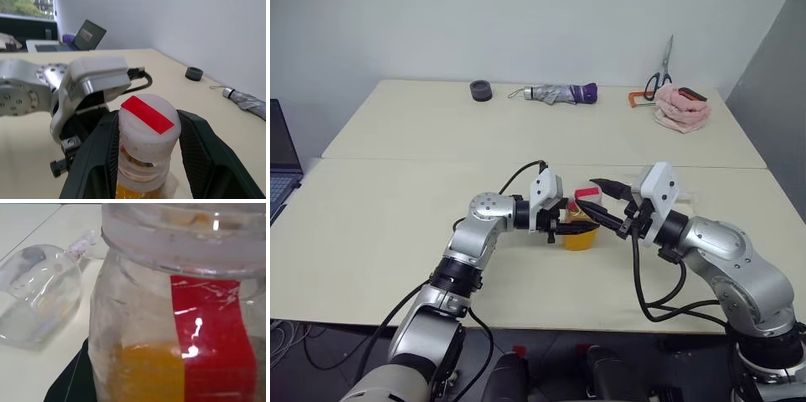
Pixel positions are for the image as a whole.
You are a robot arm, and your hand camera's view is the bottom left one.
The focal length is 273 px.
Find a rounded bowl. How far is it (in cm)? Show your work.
Position in the image: (32, 296)
Edges: (15, 253), (73, 314)
Apparent size = sqrt((73 - 15)^2 + (314 - 253)^2) = 84 px
Real size: about 7.9 cm
Distance from the camera = focal length * real size / apparent size = 273 * 7.9 / 84 = 25.7 cm
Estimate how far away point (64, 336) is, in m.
0.25
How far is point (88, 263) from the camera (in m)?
0.34
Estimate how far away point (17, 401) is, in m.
0.20
